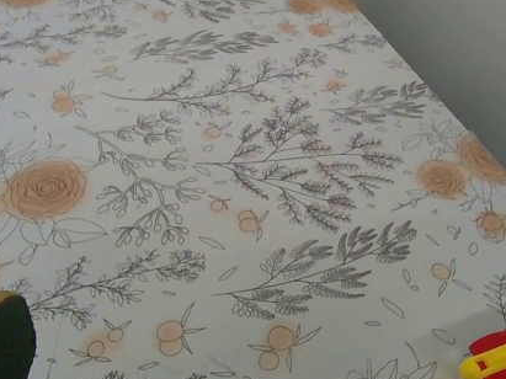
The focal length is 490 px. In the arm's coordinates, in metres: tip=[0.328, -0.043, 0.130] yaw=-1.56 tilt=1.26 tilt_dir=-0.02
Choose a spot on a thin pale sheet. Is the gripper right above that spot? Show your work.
Thin pale sheet: pixel (251, 234)
Going straight down, the gripper lands: below the picture
Error right in the picture ≈ -0.001 m
Error up in the picture ≈ 0.101 m
Picture right, in the arm's axes = (cos(yaw), sin(yaw)) = (cos(-1.56), sin(-1.56)) = (0.011, -1.000)
Picture up, in the arm's axes = (-sin(yaw), cos(yaw)) = (1.000, 0.011)
Move = error right × picture right + error up × picture up = -0.001 × (0.011, -1.000) + 0.101 × (1.000, 0.011) = (0.101, 0.002) m
Goal = tip + move = (0.328, -0.043) + (0.101, 0.002) = (0.429, -0.041) m
Length of the move = √(0.101² + 0.002²) = 0.101 m
Lined up (within 0.02 m)? 0.101 ≥ 0.02, so no
